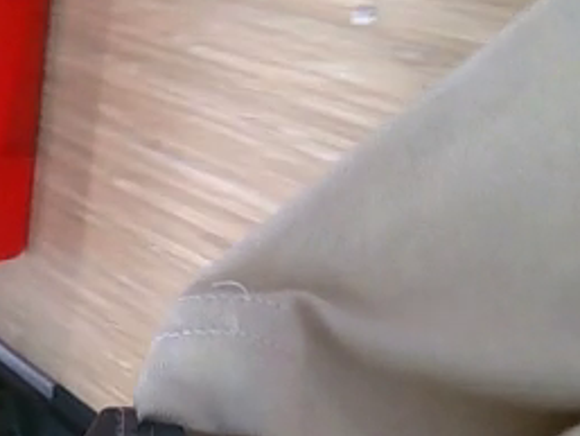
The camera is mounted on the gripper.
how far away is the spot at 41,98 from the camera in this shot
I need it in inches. 17.4 in
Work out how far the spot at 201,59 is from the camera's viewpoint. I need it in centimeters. 37.1 cm
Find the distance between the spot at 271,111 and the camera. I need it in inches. 13.8 in
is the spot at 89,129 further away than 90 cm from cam no
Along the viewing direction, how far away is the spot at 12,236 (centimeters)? 44.9 cm
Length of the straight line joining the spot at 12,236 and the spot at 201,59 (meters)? 0.151 m
